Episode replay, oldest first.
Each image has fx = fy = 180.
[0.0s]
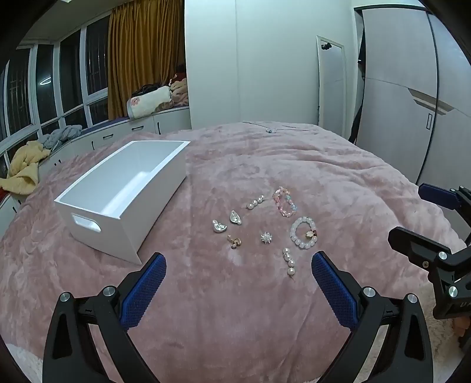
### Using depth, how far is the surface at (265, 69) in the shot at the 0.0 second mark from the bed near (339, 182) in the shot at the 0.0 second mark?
~129.0 centimetres

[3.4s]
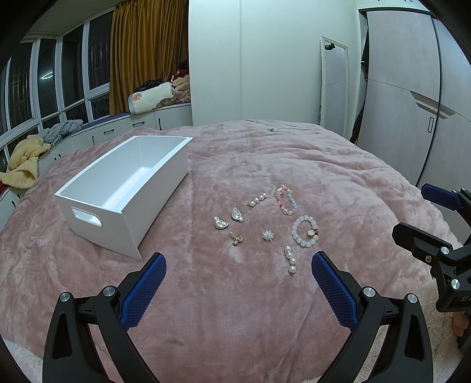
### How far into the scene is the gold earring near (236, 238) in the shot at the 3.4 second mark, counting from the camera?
~30.4 centimetres

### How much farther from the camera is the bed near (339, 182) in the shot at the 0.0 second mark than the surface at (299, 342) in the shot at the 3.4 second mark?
25.9 centimetres

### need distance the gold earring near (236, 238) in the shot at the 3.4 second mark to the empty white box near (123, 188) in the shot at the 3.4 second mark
~31.3 centimetres

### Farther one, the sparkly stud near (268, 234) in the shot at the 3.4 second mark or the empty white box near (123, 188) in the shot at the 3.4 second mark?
the empty white box

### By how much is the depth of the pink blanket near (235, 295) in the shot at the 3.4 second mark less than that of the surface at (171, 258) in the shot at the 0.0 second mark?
4.3 centimetres

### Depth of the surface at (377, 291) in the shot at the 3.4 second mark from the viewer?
~20.3 centimetres

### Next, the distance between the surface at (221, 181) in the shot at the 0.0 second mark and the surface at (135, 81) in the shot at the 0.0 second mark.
~210.3 centimetres

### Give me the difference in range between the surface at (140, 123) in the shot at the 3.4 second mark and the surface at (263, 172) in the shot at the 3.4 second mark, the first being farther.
~97.7 centimetres

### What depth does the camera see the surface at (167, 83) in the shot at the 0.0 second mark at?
~151.8 centimetres

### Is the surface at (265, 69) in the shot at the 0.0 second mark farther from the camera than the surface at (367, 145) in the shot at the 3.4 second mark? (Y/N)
N

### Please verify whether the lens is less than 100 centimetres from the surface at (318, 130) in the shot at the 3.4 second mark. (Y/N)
Y

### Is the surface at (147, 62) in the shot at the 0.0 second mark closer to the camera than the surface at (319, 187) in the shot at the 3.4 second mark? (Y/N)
N

